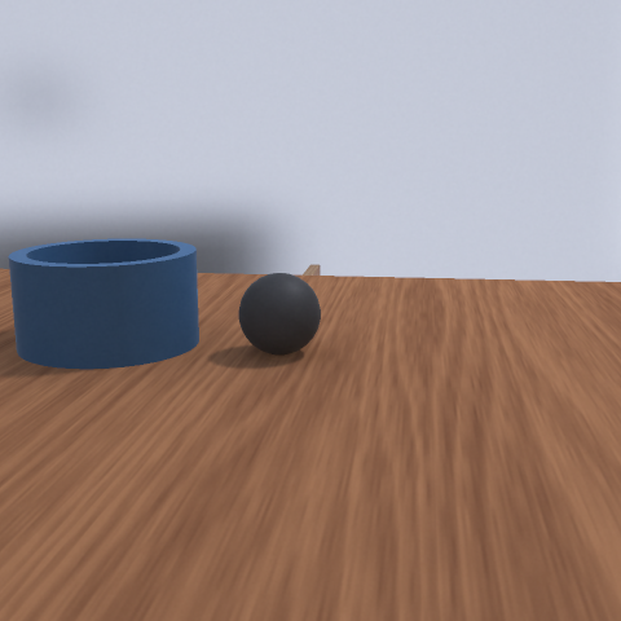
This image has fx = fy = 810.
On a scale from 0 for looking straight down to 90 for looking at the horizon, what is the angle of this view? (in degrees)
77 deg

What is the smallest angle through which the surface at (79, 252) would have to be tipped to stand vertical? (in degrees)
0 deg

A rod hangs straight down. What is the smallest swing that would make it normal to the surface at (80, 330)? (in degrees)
90 deg

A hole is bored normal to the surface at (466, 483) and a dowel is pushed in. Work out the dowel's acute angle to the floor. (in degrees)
90 deg

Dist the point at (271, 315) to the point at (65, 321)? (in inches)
3.7 inches

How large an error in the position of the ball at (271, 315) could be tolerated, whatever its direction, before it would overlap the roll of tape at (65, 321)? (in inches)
1.0 inches

